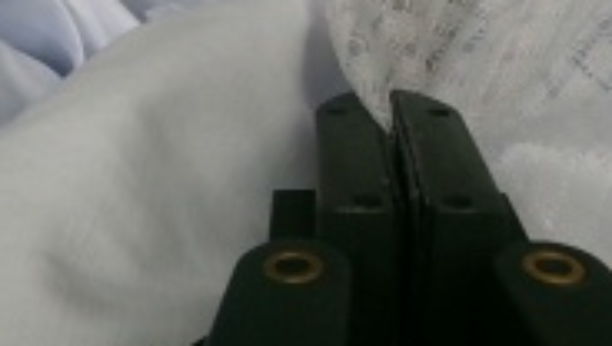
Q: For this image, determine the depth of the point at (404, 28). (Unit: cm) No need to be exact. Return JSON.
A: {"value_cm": 15}
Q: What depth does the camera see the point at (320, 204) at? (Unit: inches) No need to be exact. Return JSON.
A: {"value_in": 3}
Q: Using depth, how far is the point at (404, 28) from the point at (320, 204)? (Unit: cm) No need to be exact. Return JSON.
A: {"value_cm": 8}
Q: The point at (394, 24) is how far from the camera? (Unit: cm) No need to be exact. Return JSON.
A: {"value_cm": 15}
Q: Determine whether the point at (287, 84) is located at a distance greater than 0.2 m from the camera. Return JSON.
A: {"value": false}
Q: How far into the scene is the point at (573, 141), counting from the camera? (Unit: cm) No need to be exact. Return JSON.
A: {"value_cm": 17}
